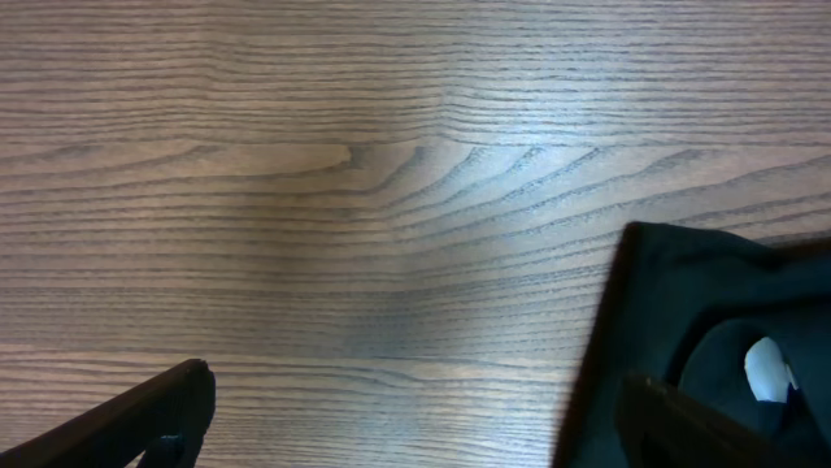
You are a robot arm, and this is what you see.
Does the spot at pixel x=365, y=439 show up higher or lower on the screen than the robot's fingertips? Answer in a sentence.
The spot at pixel x=365, y=439 is lower in the 2D image.

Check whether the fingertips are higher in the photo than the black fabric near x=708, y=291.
No.

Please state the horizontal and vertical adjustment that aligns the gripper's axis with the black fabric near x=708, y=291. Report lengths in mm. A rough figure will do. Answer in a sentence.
The sideways and vertical offset from the gripper's axis to the black fabric near x=708, y=291 is 158 millimeters right and 55 millimeters down.

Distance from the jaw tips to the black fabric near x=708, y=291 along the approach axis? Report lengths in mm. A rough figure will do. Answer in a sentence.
The gripper's remaining advance to be level with the black fabric near x=708, y=291 is 120 millimeters.

